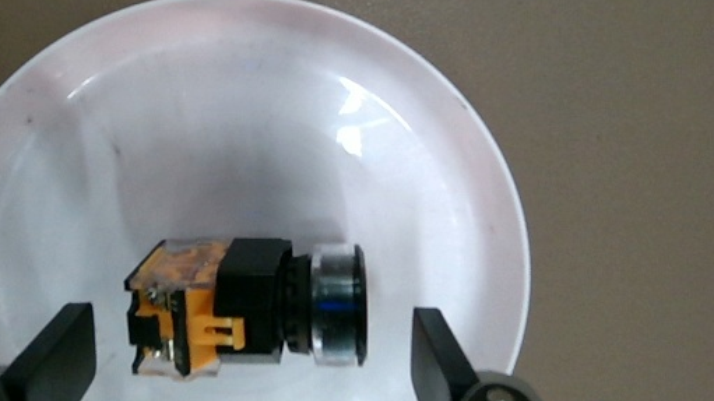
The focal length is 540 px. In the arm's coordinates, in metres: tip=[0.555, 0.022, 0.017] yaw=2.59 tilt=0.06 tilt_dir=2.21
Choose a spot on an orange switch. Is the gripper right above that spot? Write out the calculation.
Orange switch: pixel (241, 316)
Where the gripper would land: (258, 320)
Error right in the image ~ -0.005 m
Error up in the image ~ 0.010 m
Image right, in the arm's axes = (cos(yaw), sin(yaw)) = (cos(2.59), sin(2.59)) = (-0.852, 0.524)
Image up, in the arm's axes = (-sin(yaw), cos(yaw)) = (-0.524, -0.852)
Move = error right * image right + error up * image up = -0.005 * (-0.852, 0.524) + 0.010 * (-0.524, -0.852) = (-0.001, -0.011) m
New position = tip + move = (0.555, 0.022) + (-0.001, -0.011) = (0.554, 0.011) m
Length of the move = sqrt((-0.001)**2 + (-0.011)**2) = 0.011 m
Lined up (within 0.02 m)? 0.011 < 0.02, so yes
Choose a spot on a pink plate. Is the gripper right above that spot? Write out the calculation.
Pink plate: pixel (207, 109)
Where the gripper would land: (258, 320)
Error right in the image ~ -0.015 m
Error up in the image ~ 0.064 m
Image right, in the arm's axes = (cos(yaw), sin(yaw)) = (cos(2.59), sin(2.59)) = (-0.852, 0.524)
Image up, in the arm's axes = (-sin(yaw), cos(yaw)) = (-0.524, -0.852)
Move = error right * image right + error up * image up = -0.015 * (-0.852, 0.524) + 0.064 * (-0.524, -0.852) = (-0.021, -0.062) m
New position = tip + move = (0.555, 0.022) + (-0.021, -0.062) = (0.534, -0.040) m
Length of the move = sqrt((-0.021)**2 + (-0.062)**2) = 0.065 m
Lined up (within 0.02 m)? 0.065 >= 0.02, so no
